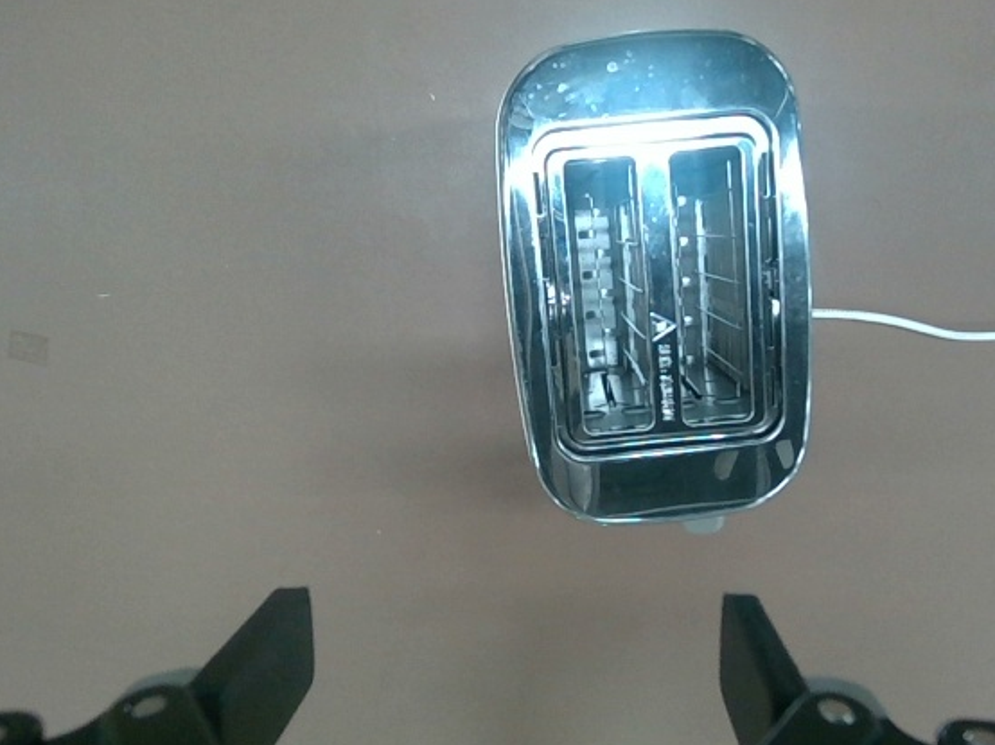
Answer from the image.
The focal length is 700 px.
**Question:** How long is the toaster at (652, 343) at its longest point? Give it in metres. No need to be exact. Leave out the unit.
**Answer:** 0.24

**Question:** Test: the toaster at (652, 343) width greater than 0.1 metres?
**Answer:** yes

